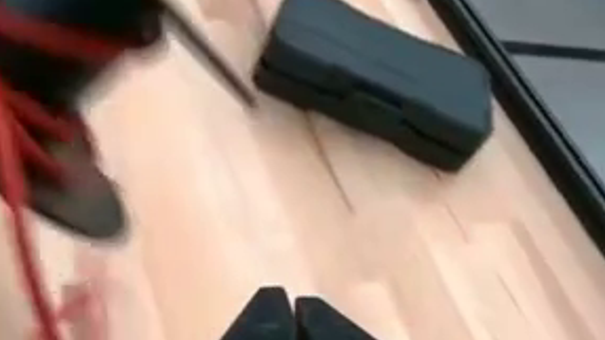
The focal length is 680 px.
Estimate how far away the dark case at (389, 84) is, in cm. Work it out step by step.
True size ≈ 15.5 cm
Edges: (270, 31), (491, 129)
Size in pixels = √((491 - 270)² + (129 - 31)²) = 242 px
Distance = focal length × true size / size in pixels = 680 × 15.5 / 242 = 43.6 cm
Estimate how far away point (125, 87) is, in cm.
41.5
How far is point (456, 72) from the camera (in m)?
0.467
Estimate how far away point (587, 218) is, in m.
0.468
